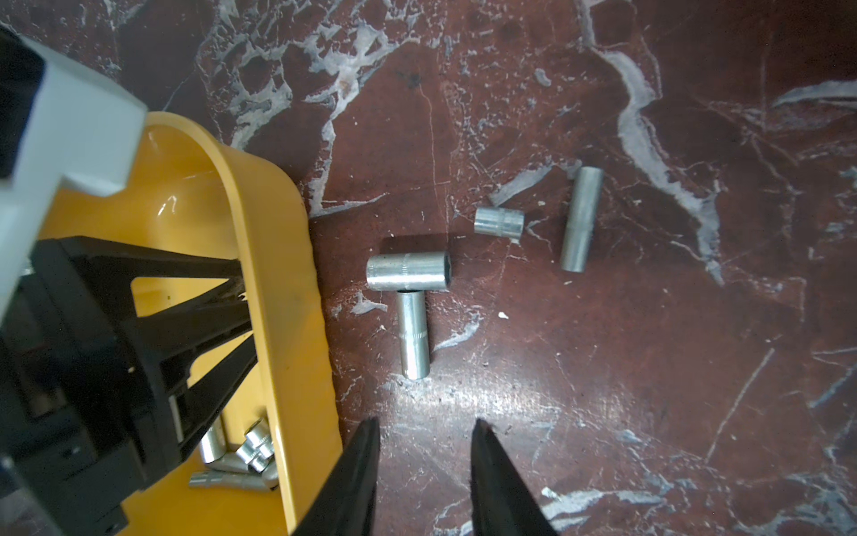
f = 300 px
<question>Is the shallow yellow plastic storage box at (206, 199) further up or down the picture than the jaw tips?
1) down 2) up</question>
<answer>2</answer>
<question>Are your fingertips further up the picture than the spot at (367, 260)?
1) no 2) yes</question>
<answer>1</answer>
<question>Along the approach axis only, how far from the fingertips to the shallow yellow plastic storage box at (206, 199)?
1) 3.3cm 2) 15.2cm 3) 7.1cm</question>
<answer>2</answer>
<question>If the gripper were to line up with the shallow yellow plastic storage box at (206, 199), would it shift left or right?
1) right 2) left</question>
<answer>2</answer>
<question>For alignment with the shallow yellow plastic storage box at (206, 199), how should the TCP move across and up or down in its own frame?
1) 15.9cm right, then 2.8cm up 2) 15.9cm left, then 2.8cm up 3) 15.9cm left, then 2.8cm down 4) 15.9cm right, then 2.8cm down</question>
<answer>2</answer>
